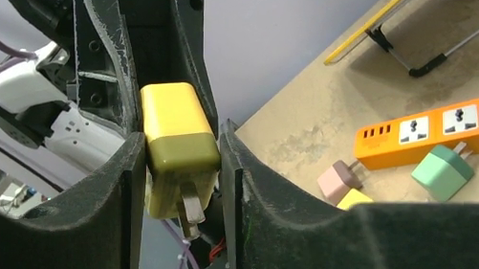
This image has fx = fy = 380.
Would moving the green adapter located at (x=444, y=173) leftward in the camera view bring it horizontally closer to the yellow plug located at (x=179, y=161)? yes
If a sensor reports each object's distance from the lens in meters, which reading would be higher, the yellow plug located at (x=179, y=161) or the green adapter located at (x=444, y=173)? the green adapter
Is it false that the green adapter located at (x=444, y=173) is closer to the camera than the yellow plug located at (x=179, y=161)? yes
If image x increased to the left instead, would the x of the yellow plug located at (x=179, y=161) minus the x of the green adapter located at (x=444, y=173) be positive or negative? positive
